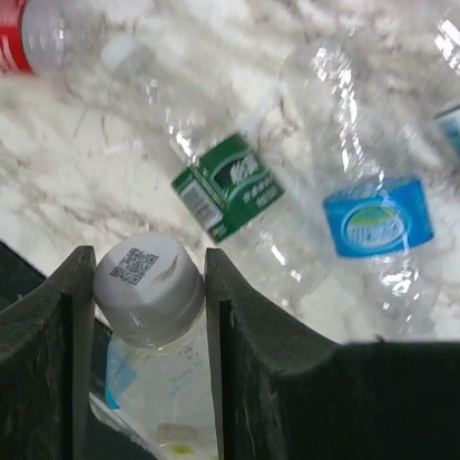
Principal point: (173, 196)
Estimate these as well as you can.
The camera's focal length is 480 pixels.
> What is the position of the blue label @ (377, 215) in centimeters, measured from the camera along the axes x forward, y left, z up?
[30.0, -12.7, -1.2]
